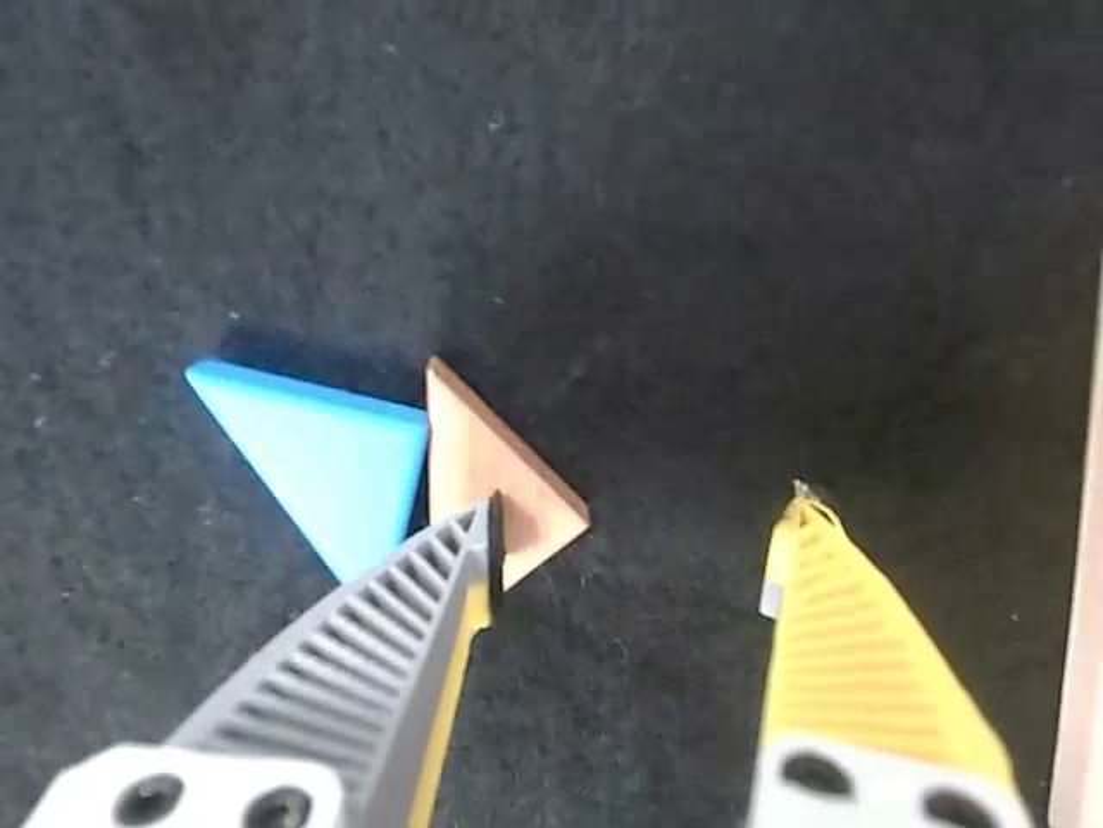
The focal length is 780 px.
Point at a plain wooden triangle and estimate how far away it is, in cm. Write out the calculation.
Pixel: (519, 485)
Edges: (432, 521), (518, 434)
Size in the image = √((518 − 432)² + (521 − 434)²) = 122 px
Actual size ≈ 1.9 cm
Depth = focal length × actual size ÷ size in the image = 780 × 1.9 ÷ 122 = 12.1 cm
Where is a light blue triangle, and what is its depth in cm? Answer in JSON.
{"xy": [324, 452], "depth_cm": 11.3}
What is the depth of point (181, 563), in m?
0.13
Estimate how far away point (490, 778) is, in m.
0.15
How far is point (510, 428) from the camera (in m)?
0.12
